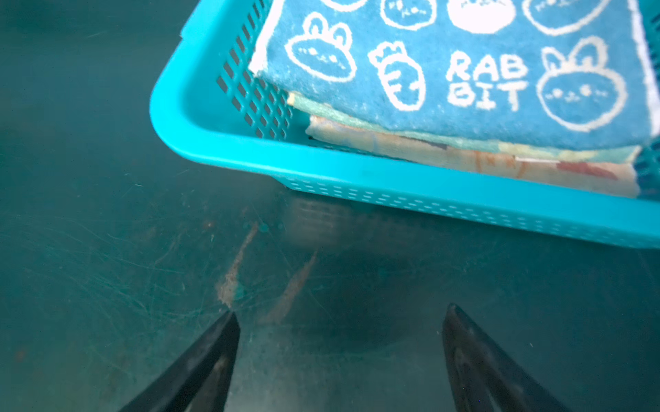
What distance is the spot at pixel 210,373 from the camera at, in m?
0.08 m
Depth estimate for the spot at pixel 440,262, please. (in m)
0.18 m
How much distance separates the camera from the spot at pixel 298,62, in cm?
15 cm
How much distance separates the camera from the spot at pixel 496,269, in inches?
7 in
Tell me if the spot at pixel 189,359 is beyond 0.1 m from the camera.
No
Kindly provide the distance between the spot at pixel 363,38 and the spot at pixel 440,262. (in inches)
6 in
